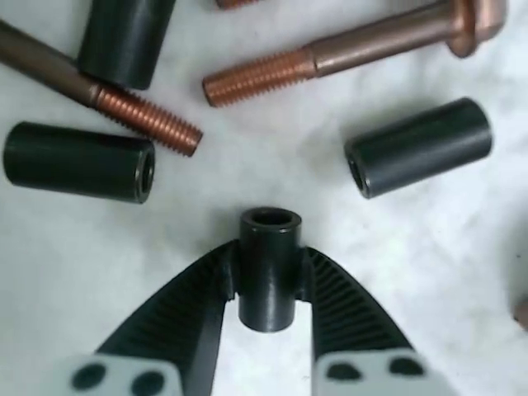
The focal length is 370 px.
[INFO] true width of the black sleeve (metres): 0.021
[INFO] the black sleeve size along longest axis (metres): 0.044
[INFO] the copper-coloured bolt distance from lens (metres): 0.111
